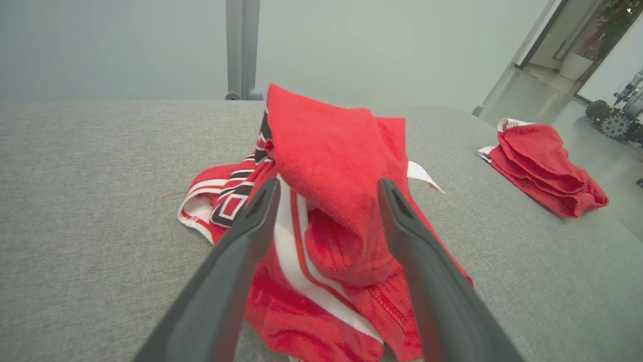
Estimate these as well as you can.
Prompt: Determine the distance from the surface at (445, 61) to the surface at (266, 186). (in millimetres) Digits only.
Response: 927

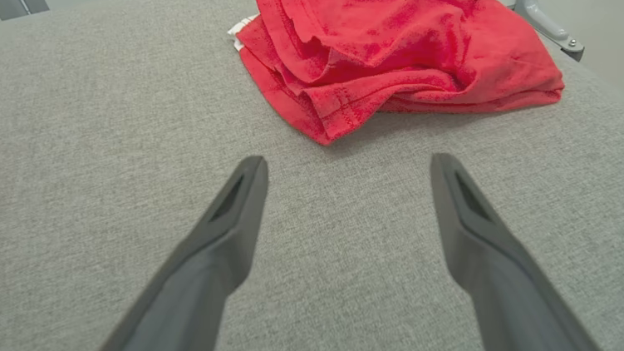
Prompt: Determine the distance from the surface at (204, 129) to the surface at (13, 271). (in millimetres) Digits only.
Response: 108

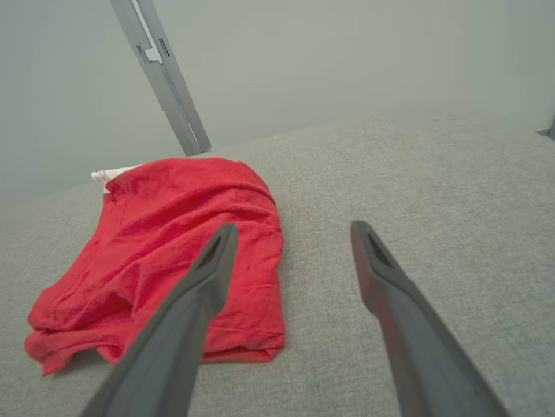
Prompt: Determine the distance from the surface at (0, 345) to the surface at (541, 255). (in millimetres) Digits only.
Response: 407

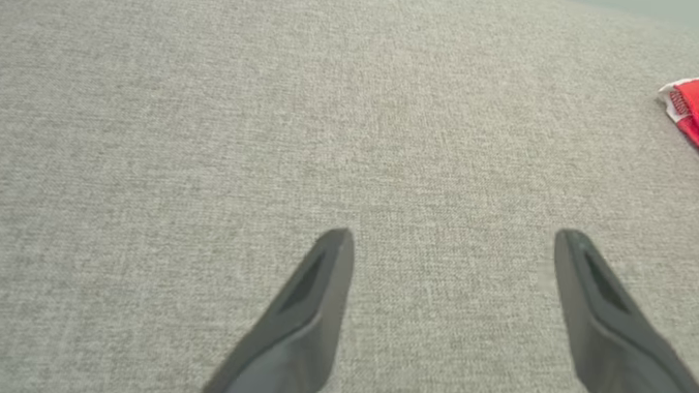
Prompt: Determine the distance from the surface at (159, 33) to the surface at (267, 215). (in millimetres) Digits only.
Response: 117

